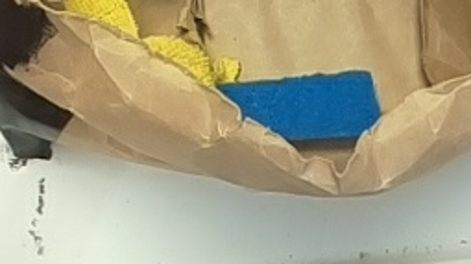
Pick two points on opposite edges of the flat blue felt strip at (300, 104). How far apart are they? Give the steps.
Real size ~ 2.9 cm
Edges: (298, 78), (304, 142)
Size in the image = sqrt((304 - 298)**2 + (142 - 78)**2) = 64 px
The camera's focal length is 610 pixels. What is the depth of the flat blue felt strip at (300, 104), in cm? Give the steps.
Depth = focal length * real size / size in the image = 610 * 2.9 / 64 = 27.6 cm
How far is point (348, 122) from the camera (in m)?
0.263
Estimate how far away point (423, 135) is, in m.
0.167
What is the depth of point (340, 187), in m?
0.158
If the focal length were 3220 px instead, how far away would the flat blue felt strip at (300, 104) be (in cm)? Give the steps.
Depth = focal length * real size / size in the image = 3220 * 2.9 / 64 = 145.9 cm
